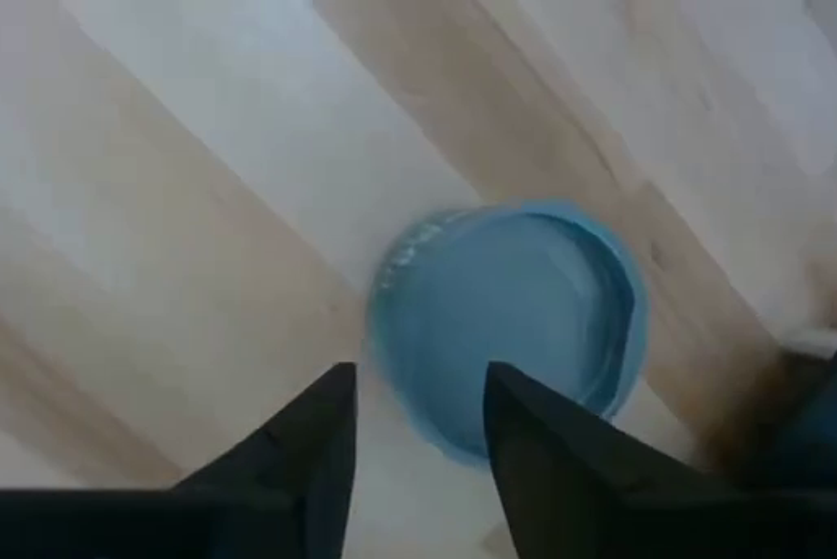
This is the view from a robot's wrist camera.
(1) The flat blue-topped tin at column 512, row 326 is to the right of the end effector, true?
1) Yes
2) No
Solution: 1) Yes
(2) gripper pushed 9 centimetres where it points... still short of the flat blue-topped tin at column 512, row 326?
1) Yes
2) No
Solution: 2) No
